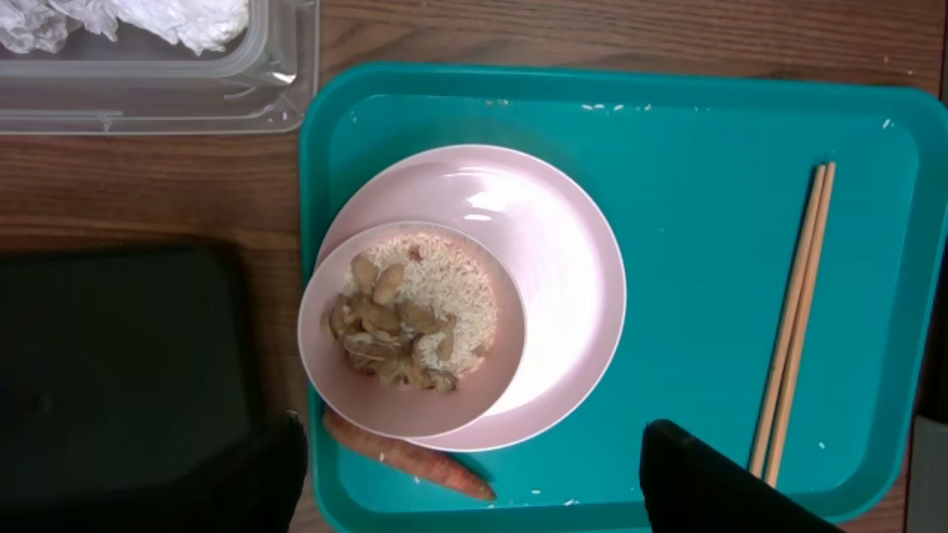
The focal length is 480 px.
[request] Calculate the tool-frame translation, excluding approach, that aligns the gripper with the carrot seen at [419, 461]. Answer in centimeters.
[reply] It's 3.4cm to the left and 16.5cm down.
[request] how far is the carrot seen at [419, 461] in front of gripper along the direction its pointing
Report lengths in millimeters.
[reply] The carrot seen at [419, 461] is 142mm ahead.
